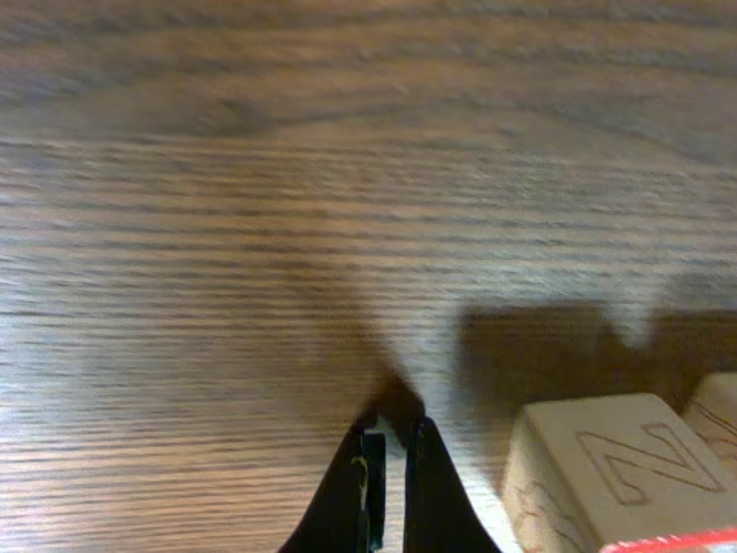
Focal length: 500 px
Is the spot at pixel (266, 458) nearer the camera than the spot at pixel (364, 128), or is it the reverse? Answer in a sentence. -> Comparing how far the spot at pixel (266, 458) and the spot at pixel (364, 128) are from the camera, the nearer is the spot at pixel (364, 128).
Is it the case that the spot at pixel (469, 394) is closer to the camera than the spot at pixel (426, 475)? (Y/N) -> N
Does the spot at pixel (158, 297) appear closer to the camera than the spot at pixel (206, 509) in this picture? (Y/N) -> Y
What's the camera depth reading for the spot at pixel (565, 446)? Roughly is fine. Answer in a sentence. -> The spot at pixel (565, 446) appears at a camera distance of 86 mm.
